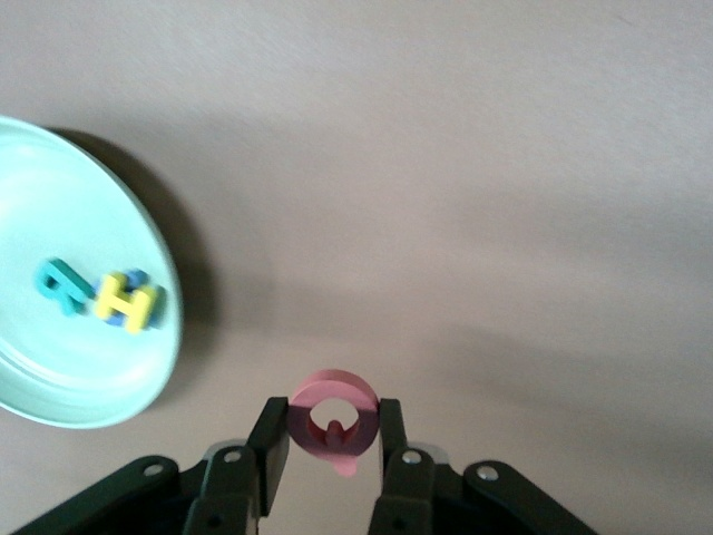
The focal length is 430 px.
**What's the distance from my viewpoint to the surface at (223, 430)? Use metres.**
0.300 metres from the camera.

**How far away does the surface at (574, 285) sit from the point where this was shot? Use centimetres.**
The camera is 22.9 centimetres from the surface at (574, 285).

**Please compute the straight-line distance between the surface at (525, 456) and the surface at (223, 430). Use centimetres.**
Close to 20.1 centimetres.

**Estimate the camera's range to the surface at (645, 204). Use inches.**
Somewhere near 8.3 inches.

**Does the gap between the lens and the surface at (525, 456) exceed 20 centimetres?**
Yes

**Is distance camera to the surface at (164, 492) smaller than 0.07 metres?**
No

